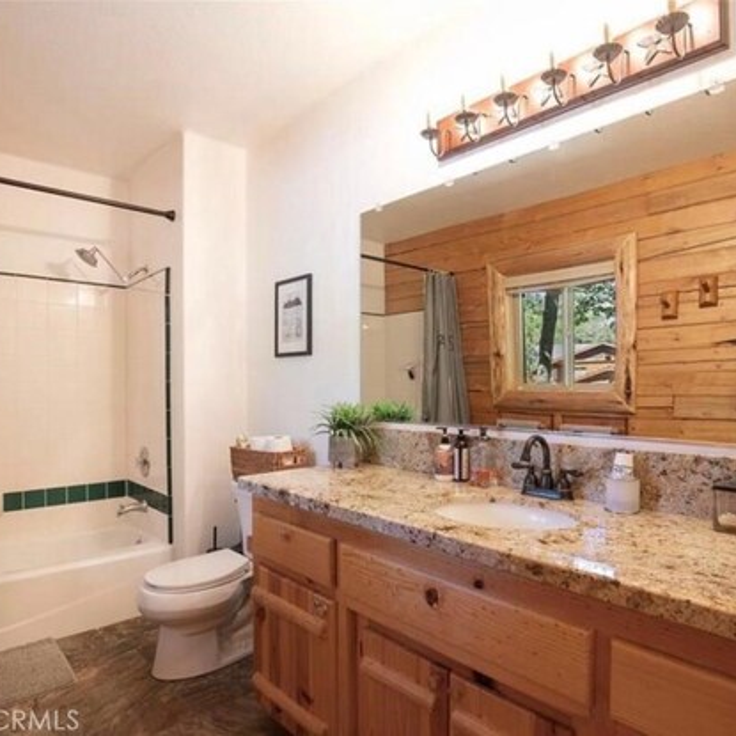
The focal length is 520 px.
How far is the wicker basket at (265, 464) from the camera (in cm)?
235.8
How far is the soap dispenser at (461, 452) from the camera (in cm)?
173.0
